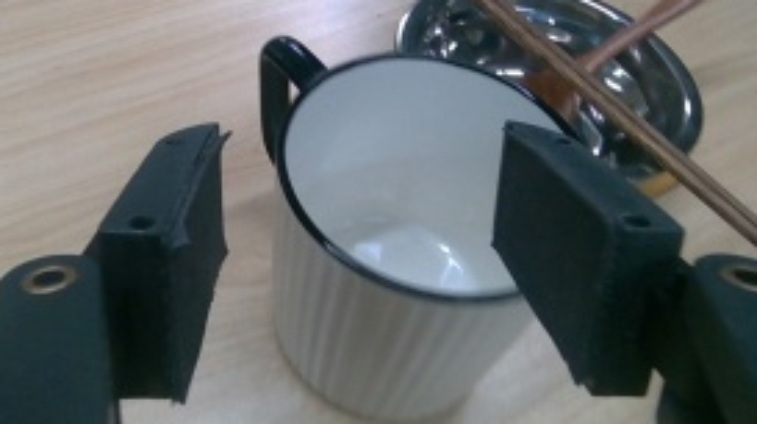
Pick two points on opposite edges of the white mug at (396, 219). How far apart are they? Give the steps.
Real size: about 12.2 cm
Opposite edges: (367, 417), (420, 60)
Size in the image = sqrt((420 - 367)^2 + (417 - 60)^2) = 361 px
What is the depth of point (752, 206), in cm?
28.7
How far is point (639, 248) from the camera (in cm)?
6.9
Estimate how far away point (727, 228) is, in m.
0.277
